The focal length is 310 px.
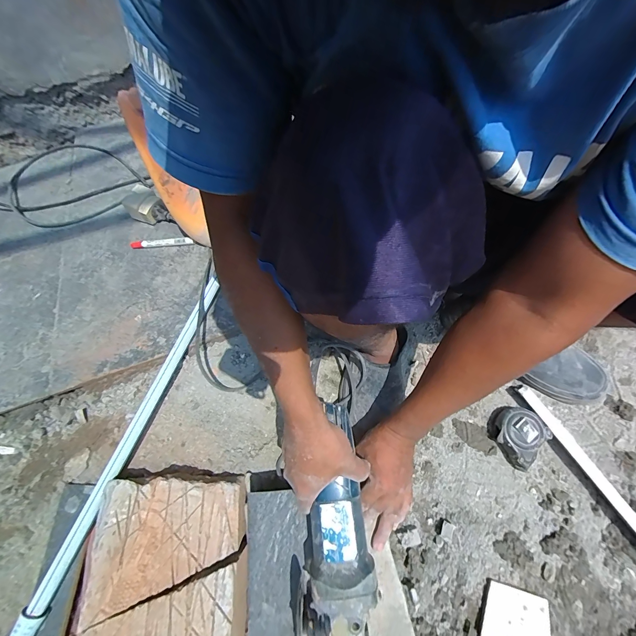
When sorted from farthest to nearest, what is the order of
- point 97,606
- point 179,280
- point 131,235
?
point 131,235
point 179,280
point 97,606

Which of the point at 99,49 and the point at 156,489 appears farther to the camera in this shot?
the point at 99,49

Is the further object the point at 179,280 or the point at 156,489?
the point at 179,280

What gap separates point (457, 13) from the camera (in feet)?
0.47

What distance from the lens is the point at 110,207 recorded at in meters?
0.79

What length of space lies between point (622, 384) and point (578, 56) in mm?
581

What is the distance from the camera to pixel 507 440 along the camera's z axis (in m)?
0.49

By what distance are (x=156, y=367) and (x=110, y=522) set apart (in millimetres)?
247

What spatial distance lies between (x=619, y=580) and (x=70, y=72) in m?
1.58

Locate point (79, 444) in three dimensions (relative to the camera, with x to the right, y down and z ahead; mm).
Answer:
(-426, 226, 552)

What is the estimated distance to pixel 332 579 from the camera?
0.33 m

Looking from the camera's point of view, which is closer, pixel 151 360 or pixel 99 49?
pixel 151 360

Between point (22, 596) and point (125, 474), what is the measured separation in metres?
0.20

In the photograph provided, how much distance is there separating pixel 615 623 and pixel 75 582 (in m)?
0.78

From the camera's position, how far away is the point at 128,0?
19.3 cm

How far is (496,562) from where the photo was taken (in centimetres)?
45.4

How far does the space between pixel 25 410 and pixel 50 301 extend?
0.23m

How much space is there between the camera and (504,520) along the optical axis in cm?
47.2

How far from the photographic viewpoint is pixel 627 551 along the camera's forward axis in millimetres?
454

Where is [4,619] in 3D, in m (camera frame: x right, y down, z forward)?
(-0.459, 0.443, 0.454)

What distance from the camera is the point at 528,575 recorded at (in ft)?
1.47

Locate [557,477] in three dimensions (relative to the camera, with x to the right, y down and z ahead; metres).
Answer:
(0.382, 0.254, 0.493)

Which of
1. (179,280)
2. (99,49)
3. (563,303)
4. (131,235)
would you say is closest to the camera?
(563,303)
